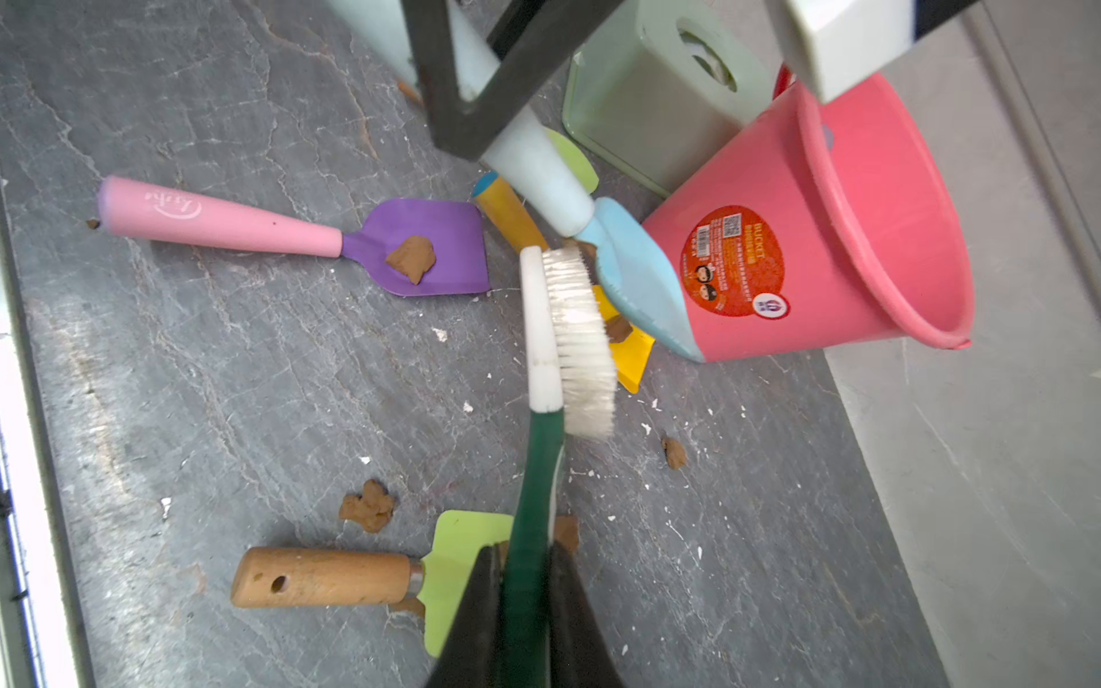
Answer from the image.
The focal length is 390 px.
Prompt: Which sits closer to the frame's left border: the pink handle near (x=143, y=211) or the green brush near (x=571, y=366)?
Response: The pink handle

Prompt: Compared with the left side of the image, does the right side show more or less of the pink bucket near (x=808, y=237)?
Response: More

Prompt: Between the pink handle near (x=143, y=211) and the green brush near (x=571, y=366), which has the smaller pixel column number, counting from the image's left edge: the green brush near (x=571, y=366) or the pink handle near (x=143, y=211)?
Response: The pink handle

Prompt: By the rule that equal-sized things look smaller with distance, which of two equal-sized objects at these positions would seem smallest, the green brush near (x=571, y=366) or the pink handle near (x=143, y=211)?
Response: The pink handle

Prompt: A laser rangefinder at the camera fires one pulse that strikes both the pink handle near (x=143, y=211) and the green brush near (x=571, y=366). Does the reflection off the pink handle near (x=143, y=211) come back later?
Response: Yes

